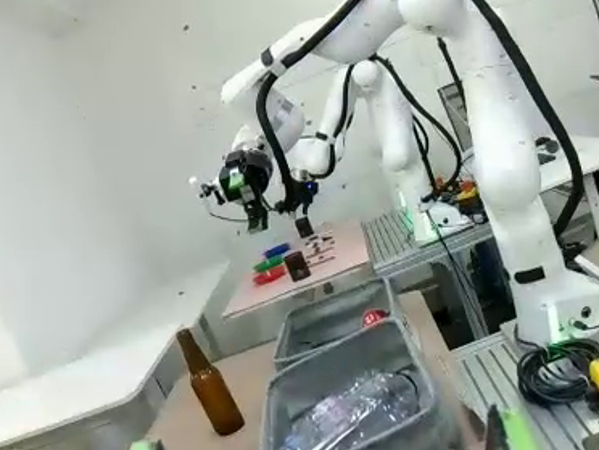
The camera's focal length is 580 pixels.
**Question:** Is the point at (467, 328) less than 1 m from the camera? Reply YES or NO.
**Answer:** NO

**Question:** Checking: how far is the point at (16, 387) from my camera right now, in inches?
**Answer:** 75.2 in

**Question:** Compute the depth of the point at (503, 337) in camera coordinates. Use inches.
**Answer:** 45.7 in

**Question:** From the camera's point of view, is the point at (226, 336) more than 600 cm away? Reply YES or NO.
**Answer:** NO

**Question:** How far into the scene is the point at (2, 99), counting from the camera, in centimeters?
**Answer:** 250.9 cm

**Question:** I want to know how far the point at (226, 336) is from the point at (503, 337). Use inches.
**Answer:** 109.2 in

